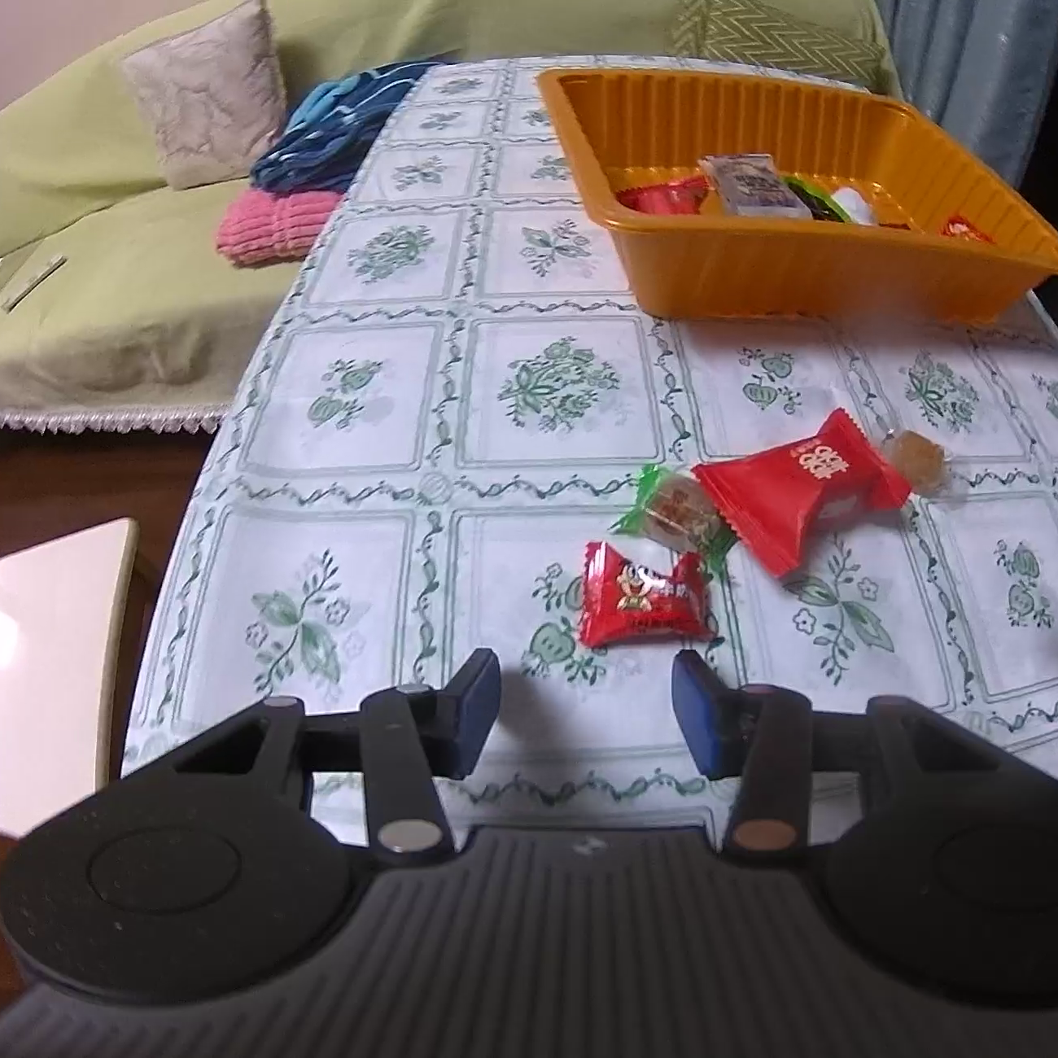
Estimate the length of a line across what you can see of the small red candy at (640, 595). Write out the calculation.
Physical size ~ 3.8 cm
Endpoints: (582, 595), (706, 595)
Apparent size = 706 - 582 = 124 px
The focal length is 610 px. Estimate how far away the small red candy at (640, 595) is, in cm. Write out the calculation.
Distance from the camera = focal length * physical size / apparent size = 610 * 3.8 / 124 = 18.7 cm
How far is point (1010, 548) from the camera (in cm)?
20.0
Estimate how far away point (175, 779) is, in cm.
6.0
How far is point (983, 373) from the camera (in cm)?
25.5
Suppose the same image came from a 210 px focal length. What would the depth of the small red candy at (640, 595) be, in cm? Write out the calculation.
Distance from the camera = focal length * physical size / apparent size = 210 * 3.8 / 124 = 6.4 cm
